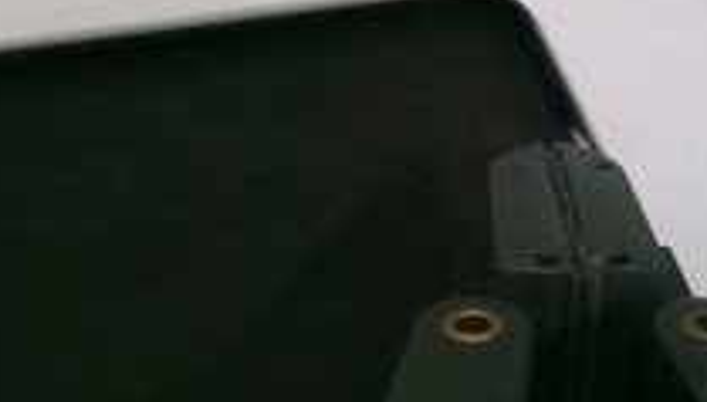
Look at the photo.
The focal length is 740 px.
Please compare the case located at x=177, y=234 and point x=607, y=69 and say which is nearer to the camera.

The case located at x=177, y=234.

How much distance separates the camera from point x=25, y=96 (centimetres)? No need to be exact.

Approximately 12 centimeters.

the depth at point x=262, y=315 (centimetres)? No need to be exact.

Approximately 11 centimeters.

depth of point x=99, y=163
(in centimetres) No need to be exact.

Approximately 12 centimeters.

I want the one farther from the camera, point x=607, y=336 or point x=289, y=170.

Point x=289, y=170.

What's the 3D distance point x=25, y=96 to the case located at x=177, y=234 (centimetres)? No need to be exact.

Approximately 4 centimeters.

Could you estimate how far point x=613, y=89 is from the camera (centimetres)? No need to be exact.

Approximately 14 centimeters.

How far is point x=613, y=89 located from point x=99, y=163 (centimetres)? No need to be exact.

Approximately 9 centimeters.

